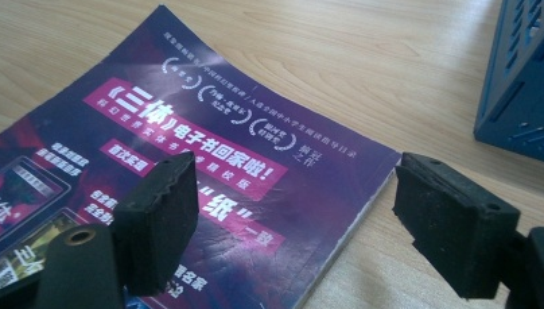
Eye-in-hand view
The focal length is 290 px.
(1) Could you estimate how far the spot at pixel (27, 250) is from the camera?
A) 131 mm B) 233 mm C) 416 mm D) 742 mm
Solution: A)
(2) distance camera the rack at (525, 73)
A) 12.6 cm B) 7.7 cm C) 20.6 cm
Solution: A)
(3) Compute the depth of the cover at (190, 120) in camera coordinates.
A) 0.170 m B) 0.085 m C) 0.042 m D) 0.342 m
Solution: A)
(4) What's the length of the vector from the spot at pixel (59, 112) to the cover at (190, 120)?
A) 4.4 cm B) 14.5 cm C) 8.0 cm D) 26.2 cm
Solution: C)
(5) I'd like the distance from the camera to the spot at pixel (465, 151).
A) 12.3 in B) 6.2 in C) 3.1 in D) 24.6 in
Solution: B)
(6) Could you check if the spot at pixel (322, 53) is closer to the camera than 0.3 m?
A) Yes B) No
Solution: A)
